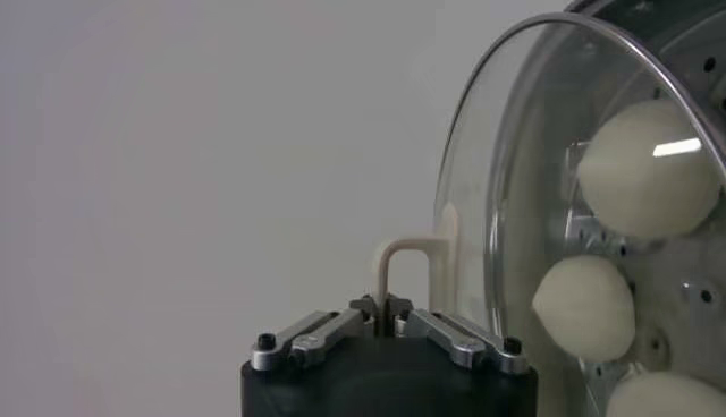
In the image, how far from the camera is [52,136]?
0.483 meters

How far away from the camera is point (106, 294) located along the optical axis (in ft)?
1.607

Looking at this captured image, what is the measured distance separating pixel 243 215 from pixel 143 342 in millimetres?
216

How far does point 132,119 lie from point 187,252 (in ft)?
0.619

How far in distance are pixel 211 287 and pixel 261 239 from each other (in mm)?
91

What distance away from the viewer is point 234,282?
1.646ft

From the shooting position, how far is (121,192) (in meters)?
0.488

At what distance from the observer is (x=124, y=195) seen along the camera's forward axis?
0.488 m

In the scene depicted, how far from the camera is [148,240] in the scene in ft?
1.607

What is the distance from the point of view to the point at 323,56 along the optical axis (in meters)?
0.480

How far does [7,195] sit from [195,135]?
25.7 cm

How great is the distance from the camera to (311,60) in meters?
0.480

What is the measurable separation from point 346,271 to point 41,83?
46.7 centimetres

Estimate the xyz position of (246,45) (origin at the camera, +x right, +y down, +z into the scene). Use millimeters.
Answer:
(-152, -211, 478)

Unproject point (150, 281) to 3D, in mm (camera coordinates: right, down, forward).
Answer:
(-284, 95, 491)

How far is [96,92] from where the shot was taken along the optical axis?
1.585 ft

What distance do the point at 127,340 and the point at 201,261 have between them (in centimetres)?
14.5

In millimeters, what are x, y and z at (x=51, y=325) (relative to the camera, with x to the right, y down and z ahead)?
(-418, 154, 492)
